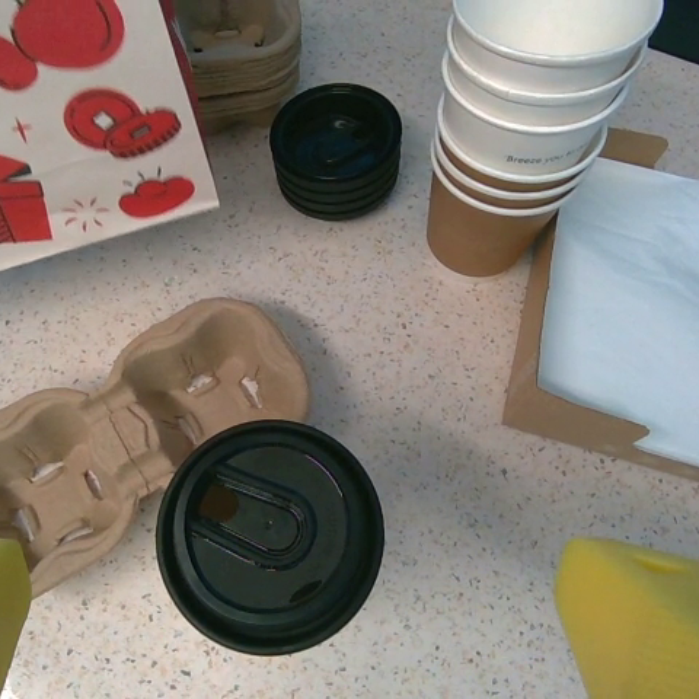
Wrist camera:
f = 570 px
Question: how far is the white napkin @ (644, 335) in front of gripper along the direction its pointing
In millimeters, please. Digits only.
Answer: 243

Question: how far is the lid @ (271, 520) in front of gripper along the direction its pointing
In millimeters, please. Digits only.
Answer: 97

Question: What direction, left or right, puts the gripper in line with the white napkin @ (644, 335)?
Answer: right

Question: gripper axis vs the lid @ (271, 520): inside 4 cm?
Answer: no

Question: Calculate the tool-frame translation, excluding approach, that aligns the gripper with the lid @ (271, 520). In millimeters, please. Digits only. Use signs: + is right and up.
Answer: -6, -79

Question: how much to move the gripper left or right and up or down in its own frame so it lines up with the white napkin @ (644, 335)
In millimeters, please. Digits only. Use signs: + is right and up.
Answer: 215, -67

